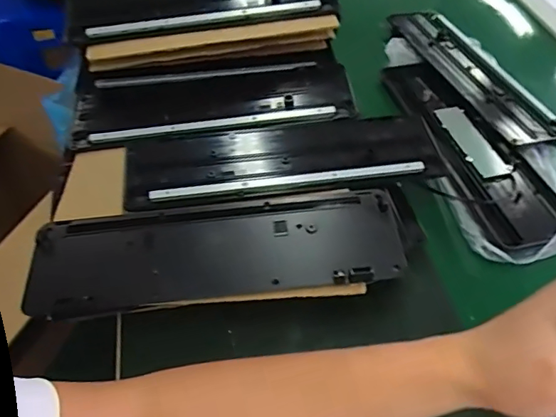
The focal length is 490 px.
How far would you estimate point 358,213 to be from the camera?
496 millimetres

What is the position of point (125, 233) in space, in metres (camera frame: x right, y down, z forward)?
(-0.155, 0.025, 0.497)

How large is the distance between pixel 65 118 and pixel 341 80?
1.342ft

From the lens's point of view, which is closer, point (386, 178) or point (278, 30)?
point (386, 178)

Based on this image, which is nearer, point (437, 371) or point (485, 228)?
point (437, 371)

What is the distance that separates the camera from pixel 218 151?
0.561 metres

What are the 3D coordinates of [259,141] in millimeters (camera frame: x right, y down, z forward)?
(-22, -79, 573)

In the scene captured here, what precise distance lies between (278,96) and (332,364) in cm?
40.2

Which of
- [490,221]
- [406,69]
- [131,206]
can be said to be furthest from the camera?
[406,69]

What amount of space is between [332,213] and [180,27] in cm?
32.2

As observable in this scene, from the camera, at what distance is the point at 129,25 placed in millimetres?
626

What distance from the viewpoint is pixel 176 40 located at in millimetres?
617

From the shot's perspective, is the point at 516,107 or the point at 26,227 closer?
the point at 516,107

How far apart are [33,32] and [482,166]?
1181mm

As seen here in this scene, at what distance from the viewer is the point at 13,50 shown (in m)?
1.314

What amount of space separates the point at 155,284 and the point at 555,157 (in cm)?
54.0

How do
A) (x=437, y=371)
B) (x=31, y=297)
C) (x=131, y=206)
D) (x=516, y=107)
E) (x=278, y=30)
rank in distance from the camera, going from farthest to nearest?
(x=516, y=107), (x=278, y=30), (x=131, y=206), (x=31, y=297), (x=437, y=371)

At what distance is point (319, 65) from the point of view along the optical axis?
68.0 centimetres

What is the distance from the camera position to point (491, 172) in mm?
627

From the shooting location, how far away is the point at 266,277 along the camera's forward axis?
45.7 centimetres

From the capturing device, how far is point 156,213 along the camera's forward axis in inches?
20.05

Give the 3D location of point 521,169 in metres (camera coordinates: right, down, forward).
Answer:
(0.317, -0.052, 0.636)

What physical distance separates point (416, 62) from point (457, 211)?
33.7cm
